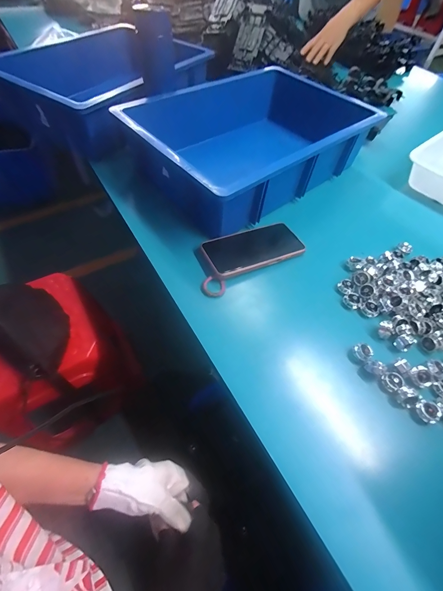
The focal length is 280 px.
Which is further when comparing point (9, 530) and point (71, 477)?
point (71, 477)

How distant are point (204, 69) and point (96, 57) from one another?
0.349m

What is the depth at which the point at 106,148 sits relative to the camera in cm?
63.6

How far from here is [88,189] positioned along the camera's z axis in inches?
68.08

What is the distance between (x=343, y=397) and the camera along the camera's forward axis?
746mm

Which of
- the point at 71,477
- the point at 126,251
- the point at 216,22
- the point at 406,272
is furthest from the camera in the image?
the point at 126,251

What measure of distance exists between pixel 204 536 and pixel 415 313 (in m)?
0.427

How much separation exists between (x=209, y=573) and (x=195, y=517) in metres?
0.060

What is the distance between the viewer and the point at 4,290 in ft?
2.132

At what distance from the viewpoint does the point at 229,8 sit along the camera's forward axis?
0.910m

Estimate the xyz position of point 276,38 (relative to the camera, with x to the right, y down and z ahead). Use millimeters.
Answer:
(177, -837, 907)

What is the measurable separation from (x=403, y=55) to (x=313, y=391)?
1327 millimetres

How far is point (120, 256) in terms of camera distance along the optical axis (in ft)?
4.504

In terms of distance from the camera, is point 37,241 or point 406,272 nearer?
point 406,272

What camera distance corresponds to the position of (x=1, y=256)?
1684 mm

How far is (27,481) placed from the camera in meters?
0.344

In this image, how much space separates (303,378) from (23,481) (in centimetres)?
66.7

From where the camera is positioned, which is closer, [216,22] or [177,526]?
[177,526]

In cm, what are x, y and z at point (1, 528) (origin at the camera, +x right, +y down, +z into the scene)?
(-18.9, 20.0, 23.9)

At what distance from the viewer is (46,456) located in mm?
370

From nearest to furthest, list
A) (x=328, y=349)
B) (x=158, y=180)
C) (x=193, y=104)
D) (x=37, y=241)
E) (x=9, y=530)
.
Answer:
(x=9, y=530)
(x=158, y=180)
(x=193, y=104)
(x=328, y=349)
(x=37, y=241)

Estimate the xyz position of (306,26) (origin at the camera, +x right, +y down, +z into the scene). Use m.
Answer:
(0.389, -1.228, 1.274)

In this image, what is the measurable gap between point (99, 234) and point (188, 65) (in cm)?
135.1
